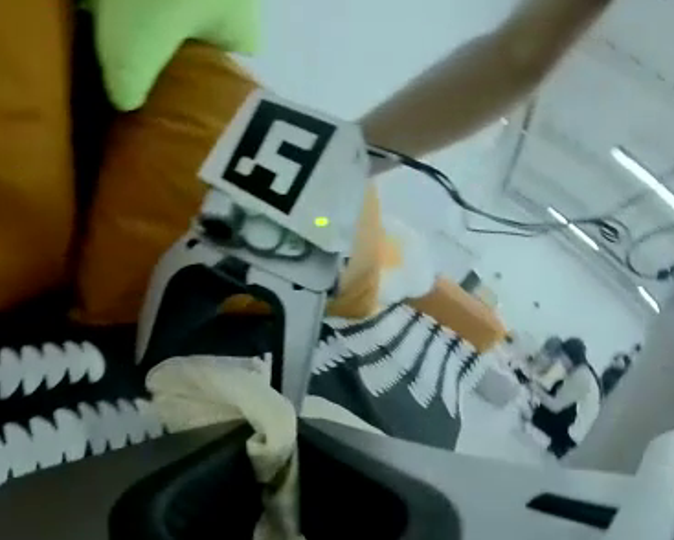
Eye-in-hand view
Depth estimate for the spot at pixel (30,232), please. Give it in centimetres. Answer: 13 cm
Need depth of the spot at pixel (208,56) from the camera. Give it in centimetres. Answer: 24 cm
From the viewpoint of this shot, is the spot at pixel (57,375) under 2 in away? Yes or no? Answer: no
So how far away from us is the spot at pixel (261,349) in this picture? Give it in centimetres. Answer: 31 cm
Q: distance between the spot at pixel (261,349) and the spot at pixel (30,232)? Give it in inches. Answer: 10 in
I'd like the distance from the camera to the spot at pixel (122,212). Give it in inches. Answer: 8 in
